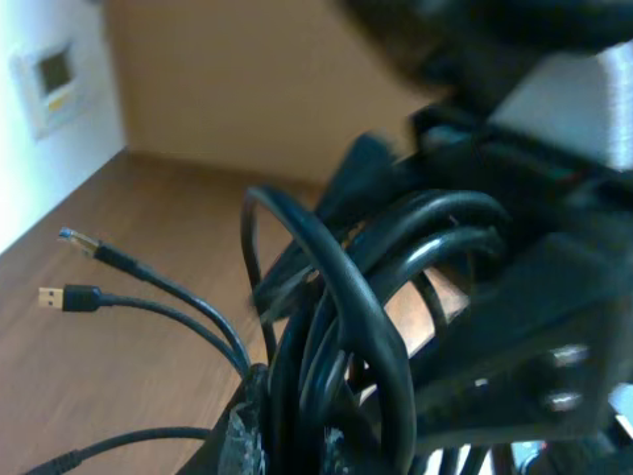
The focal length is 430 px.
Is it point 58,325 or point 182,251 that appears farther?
point 182,251

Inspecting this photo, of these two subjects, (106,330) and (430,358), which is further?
(106,330)

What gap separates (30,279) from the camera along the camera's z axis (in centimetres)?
61.7

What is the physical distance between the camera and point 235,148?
0.903 meters

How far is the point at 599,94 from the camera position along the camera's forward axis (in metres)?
0.093

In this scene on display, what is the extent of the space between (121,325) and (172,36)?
1.774 ft

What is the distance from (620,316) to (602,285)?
0.012 meters

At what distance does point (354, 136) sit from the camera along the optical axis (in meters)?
0.845

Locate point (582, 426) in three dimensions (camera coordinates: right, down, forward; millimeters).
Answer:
(74, 53, 120)

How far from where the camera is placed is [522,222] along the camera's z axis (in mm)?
112

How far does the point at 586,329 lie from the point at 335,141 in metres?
0.788

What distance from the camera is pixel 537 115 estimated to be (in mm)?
105

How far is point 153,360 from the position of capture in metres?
0.534

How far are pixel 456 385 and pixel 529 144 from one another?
6.6 cm

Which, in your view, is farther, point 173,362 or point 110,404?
point 173,362

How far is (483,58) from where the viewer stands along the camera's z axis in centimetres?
9.7

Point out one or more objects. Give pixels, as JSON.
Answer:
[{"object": "cables", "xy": [335, 331]}]

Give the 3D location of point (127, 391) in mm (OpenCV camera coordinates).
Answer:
(-225, 182, 498)
